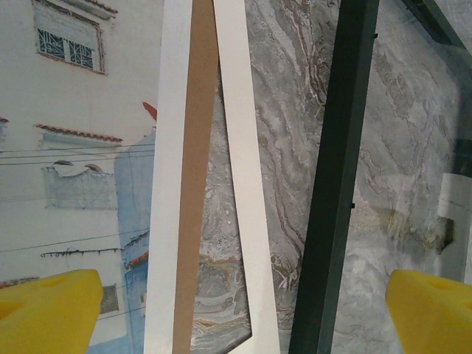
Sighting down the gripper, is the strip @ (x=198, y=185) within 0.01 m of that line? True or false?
False
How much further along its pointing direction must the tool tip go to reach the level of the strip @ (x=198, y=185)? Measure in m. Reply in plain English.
For the fingertips to be even with the strip @ (x=198, y=185), the arm must advance 0.082 m.
